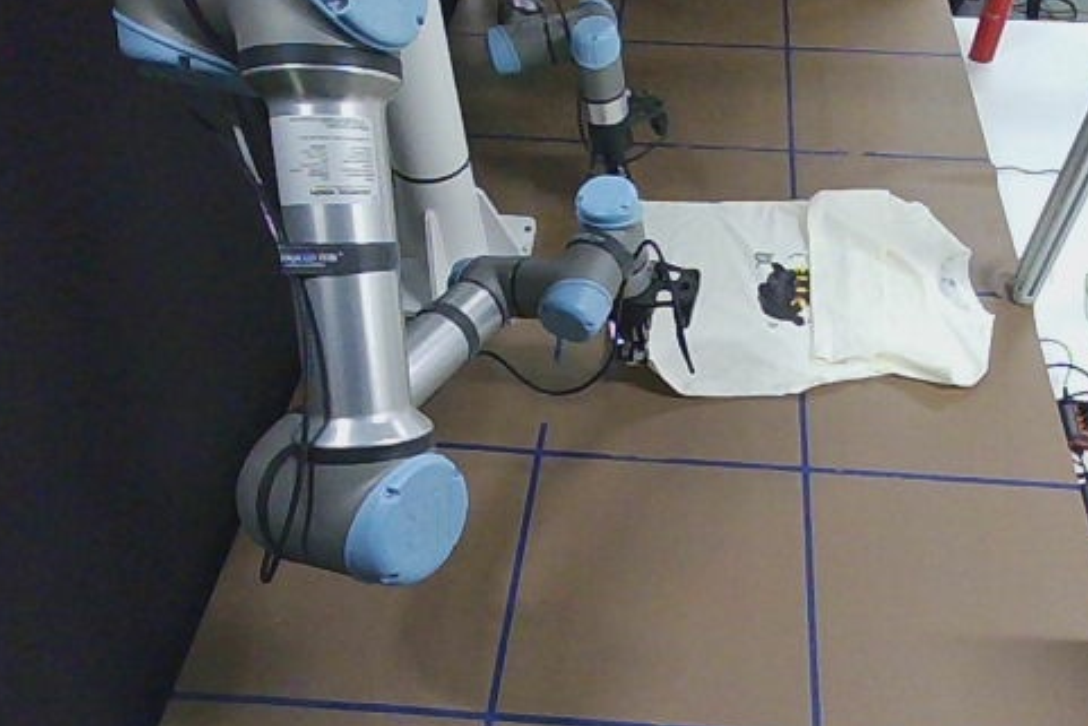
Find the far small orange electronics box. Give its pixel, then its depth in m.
(1080, 417), 1.382 m
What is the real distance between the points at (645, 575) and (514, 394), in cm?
38.3
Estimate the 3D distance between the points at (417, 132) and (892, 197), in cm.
88.0
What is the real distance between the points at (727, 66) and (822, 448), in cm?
108.1
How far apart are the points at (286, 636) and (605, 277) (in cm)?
61.8
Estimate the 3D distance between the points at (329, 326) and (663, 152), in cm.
121.2
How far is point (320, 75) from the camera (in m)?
0.591
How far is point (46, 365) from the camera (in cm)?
84.3
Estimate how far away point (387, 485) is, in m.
0.665
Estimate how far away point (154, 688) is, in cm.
106.4
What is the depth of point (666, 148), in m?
1.701
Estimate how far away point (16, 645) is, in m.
0.836
